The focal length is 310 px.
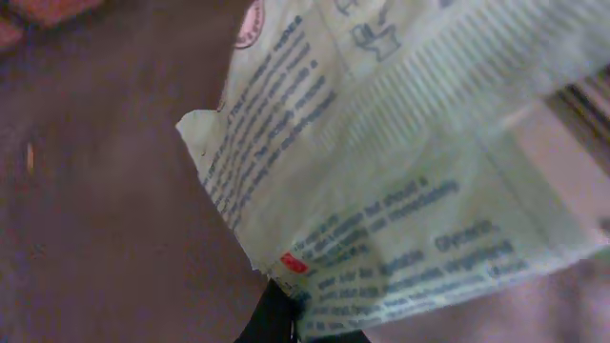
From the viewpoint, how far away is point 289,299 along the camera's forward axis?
7.3cm

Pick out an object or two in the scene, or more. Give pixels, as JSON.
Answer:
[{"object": "pale packet", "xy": [381, 171]}]

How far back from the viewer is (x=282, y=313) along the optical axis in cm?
6.7

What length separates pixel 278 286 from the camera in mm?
79

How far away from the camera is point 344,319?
0.066 meters

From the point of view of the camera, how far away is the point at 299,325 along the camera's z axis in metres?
0.066
